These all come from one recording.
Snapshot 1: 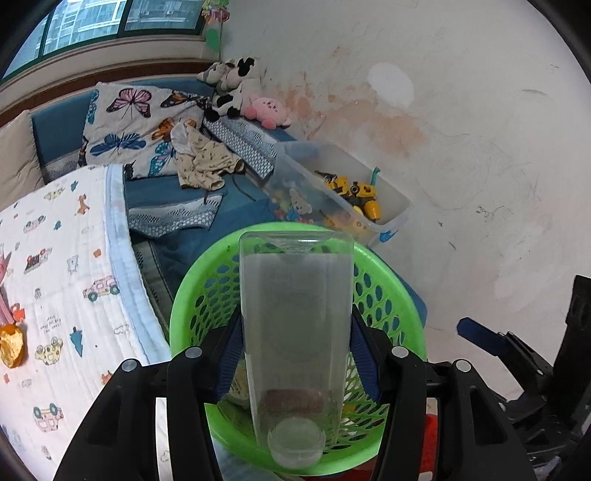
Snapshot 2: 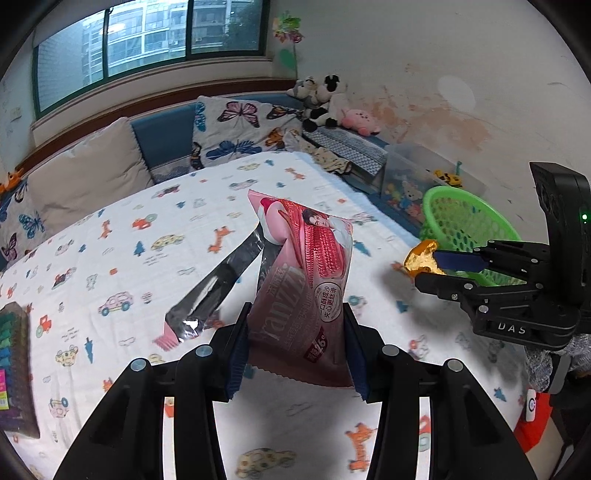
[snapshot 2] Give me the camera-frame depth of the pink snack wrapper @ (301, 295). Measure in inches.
The photo places the pink snack wrapper @ (301, 295) at a depth of 4.1 inches.
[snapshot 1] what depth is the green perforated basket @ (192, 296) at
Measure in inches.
In camera coordinates, the green perforated basket @ (192, 296) has a depth of 7.3 inches.
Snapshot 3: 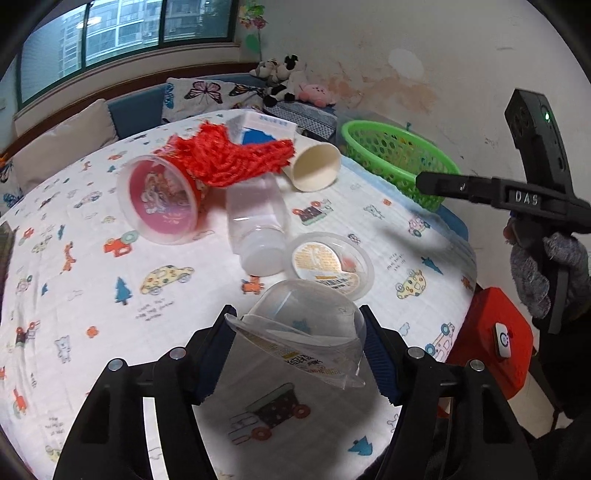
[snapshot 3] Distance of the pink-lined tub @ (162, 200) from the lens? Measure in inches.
The distance between the lens and the pink-lined tub @ (162, 200) is 8.9 inches.
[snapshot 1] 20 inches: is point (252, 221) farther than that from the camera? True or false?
true
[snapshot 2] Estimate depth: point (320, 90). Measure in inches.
Point (320, 90) lies at roughly 41.5 inches from the camera.
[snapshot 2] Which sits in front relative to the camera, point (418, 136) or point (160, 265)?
From the camera's viewpoint, the closer of point (418, 136) and point (160, 265) is point (160, 265).
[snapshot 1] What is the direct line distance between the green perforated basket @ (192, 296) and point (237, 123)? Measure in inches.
Point (237, 123) lies at a distance from the green perforated basket @ (192, 296) of about 38.0 inches.
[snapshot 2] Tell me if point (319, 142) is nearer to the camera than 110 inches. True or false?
true
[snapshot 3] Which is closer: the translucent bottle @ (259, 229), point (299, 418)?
The translucent bottle @ (259, 229) and point (299, 418) differ in depth, and the closer of them is point (299, 418).
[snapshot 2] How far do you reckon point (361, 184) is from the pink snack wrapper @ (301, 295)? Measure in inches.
The estimated distance from the pink snack wrapper @ (301, 295) to point (361, 184) is 41.3 inches.
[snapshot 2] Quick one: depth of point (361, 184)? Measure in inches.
The camera sees point (361, 184) at a depth of 41.0 inches.
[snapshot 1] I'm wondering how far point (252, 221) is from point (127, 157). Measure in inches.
Taking depth into account, point (127, 157) and point (252, 221) are 23.9 inches apart.
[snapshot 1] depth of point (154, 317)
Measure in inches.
The photo places point (154, 317) at a depth of 7.4 inches.
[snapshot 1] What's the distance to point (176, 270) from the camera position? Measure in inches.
The depth of point (176, 270) is 21.6 inches.
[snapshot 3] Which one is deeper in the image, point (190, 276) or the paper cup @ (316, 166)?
In terms of distance to the camera, between the paper cup @ (316, 166) and point (190, 276) the larger belongs to the paper cup @ (316, 166).
